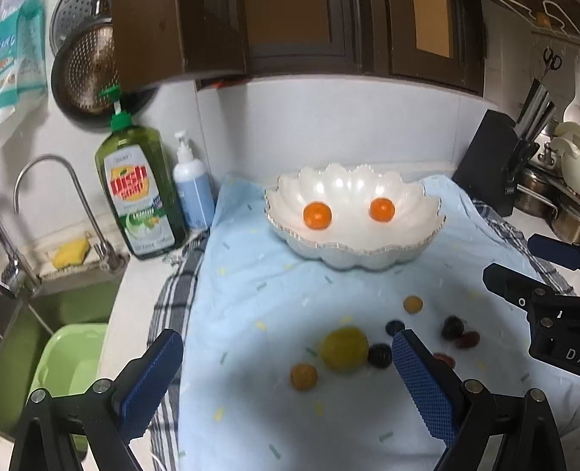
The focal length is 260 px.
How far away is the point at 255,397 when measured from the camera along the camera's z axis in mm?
212

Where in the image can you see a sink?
(13, 330)

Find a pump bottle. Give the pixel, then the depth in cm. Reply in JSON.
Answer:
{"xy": [191, 189], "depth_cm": 40.5}

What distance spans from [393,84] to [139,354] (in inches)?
24.68

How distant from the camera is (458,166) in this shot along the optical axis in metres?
0.58

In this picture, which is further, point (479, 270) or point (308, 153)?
point (308, 153)

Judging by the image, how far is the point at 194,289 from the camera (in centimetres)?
33.6

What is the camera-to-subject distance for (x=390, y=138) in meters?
0.51

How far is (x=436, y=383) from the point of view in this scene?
0.06 m

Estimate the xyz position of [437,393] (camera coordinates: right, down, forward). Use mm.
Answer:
(47, 48, 62)

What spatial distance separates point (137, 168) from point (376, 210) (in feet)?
1.26

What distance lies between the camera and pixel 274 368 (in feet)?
0.78

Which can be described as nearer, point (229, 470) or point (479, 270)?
point (229, 470)

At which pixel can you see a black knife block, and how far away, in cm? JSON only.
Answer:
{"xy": [491, 167], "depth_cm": 42.9}

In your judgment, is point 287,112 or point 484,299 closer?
point 484,299

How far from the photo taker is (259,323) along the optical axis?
28.7 cm

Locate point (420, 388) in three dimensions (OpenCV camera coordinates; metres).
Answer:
(0.047, 0.053, 0.073)

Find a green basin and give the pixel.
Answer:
(63, 364)

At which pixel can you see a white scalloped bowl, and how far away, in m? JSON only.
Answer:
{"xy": [418, 232], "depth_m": 0.373}

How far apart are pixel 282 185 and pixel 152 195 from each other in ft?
0.72

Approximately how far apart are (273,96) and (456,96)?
0.44m

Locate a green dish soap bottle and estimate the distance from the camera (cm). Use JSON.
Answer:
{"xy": [136, 193], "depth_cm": 34.2}

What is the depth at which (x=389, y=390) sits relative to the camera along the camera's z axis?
20.8cm
